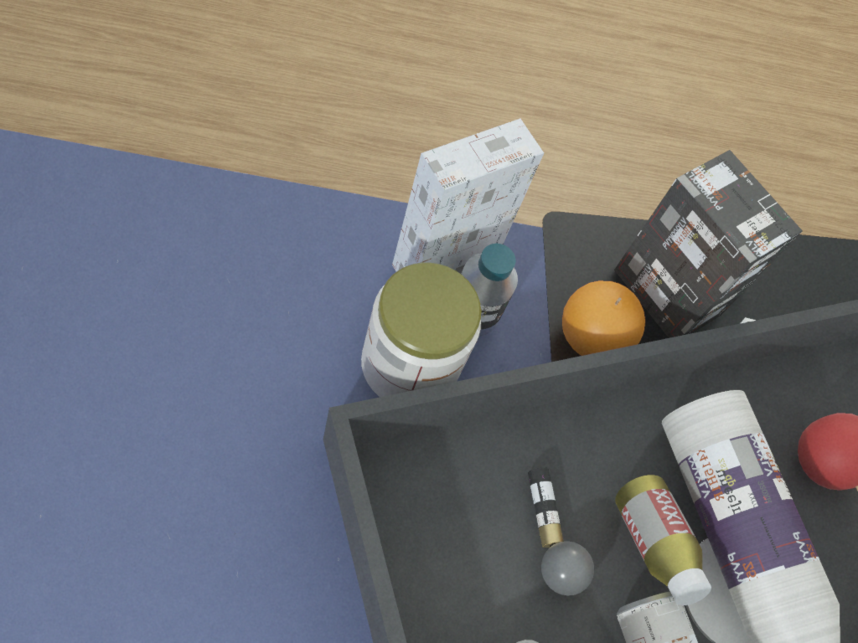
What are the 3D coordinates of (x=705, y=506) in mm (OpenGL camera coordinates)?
(230, -155, -782)

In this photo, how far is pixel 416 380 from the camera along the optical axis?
77.1cm

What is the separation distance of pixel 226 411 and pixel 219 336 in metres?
0.071

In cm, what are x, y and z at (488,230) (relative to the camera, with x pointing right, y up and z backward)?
(5.3, 8.1, -84.0)

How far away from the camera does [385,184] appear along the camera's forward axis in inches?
67.30

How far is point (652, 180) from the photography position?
5.963 ft

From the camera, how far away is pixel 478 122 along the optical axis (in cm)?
181.0

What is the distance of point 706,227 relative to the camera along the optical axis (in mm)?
792

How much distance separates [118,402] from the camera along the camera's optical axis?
2.597 ft

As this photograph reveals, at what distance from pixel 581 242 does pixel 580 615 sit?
0.366 meters

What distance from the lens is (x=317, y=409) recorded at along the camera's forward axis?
81.8 centimetres

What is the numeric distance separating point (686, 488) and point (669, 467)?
0.076 feet

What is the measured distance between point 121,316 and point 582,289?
0.413 metres

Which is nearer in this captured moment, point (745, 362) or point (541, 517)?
point (541, 517)

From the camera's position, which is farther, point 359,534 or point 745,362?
point 745,362

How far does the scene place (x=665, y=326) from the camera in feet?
2.966

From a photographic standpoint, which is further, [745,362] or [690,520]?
[745,362]
